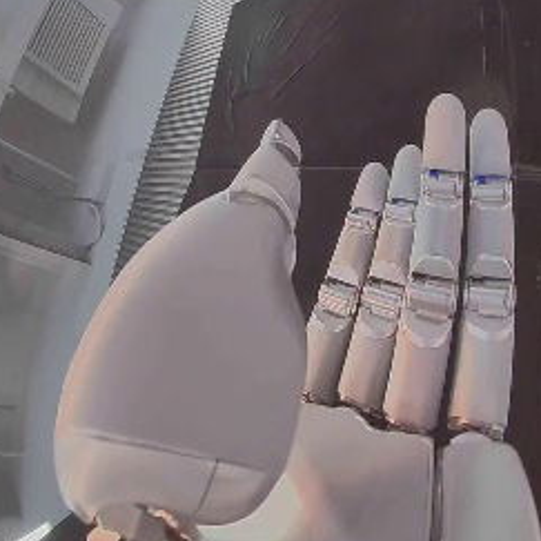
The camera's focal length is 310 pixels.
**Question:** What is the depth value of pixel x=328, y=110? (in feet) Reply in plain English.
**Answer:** Close to 2.9 ft.

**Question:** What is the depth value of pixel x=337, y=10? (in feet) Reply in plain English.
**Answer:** Close to 3.0 ft.

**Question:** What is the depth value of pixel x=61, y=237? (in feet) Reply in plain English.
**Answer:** Close to 5.6 ft.

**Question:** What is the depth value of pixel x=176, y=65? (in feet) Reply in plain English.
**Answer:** Close to 5.2 ft.

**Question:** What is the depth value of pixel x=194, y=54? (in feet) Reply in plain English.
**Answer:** Close to 4.9 ft.

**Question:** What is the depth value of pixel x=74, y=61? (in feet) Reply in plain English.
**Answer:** Close to 5.1 ft.

